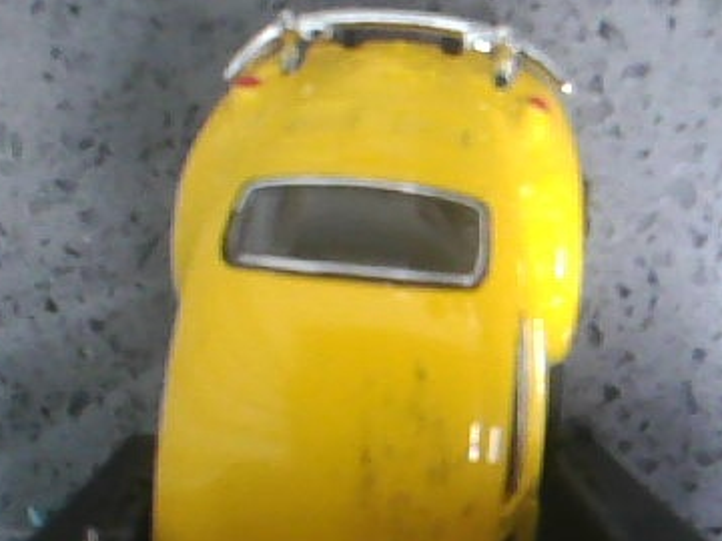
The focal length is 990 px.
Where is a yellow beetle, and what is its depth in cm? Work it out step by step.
Position in the image: (380, 223)
Endpoints: (170, 355), (545, 383)
Size in pixels = √((545 - 170)² + (383 - 355)²) = 376 px
Actual size ≈ 3.3 cm
Distance from the camera = focal length × actual size / size in pixels = 990 × 3.3 / 376 = 8.7 cm
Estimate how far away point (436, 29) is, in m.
0.10
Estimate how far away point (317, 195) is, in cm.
8.8
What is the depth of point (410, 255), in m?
0.08
